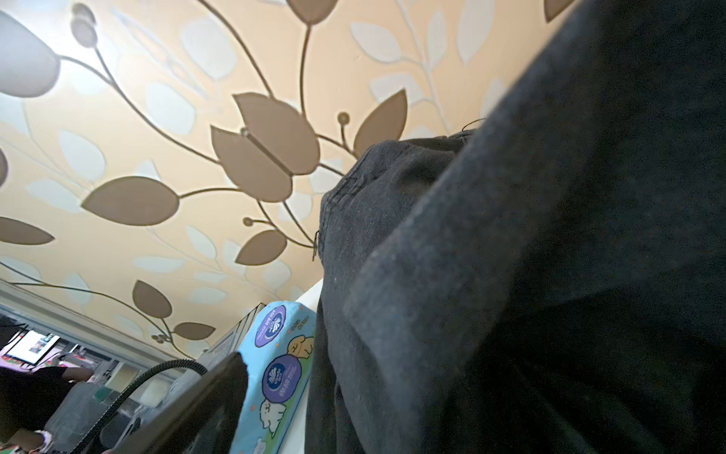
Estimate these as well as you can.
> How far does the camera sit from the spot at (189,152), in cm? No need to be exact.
Approximately 38 cm
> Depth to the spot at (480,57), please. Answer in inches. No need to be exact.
Approximately 14 in
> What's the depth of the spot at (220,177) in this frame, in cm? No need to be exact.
Approximately 40 cm
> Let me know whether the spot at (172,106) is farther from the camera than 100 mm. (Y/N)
Y
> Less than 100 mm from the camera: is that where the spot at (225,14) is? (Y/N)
N
